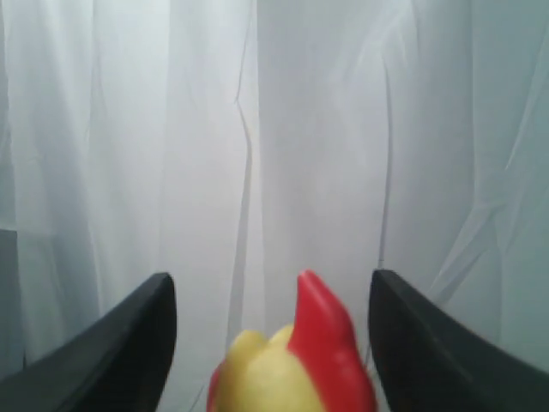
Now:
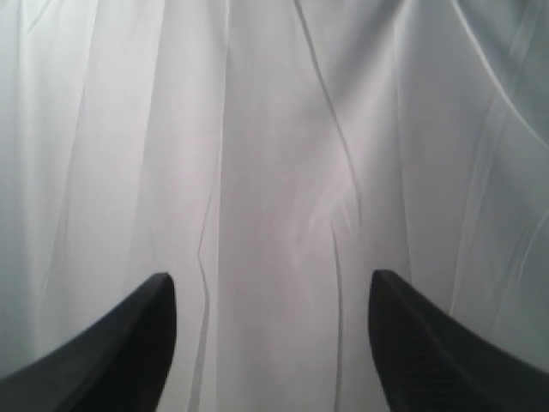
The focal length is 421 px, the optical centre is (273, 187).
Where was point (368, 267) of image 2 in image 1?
[425, 103]
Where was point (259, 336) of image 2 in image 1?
[305, 180]
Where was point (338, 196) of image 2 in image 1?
[393, 23]
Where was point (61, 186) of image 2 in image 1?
[88, 34]
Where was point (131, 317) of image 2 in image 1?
on the gripper
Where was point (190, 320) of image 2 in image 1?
[233, 166]
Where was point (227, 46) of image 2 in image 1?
out of view
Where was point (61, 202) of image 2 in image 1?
[90, 52]
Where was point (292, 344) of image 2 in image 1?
[339, 186]
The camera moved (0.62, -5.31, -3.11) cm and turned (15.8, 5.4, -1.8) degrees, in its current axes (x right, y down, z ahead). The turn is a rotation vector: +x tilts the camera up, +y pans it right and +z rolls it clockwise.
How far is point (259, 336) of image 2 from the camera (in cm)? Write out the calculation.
In image 1: (305, 180)
Lens distortion: small
Without the rotation = (305, 180) rotated by (-15.8, -5.4, 1.8) degrees = (264, 299)
Parallax in y = 299 - 336 = -37 px
Pixels from centre = 299 - 187 = 112 px
Depth = (focal length · move down - pixels from centre · move ahead) / parallax = (421 · (-5.31) - 112 · (-3.11)) / (-37) = (-2235.51 - (-348.32)) / (-37) = -1887.19 / (-37) = 51.0 cm
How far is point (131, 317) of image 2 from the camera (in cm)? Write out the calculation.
In image 1: it moves with the camera, so can't triangulate
Depth by eye ≈ 9.0 cm
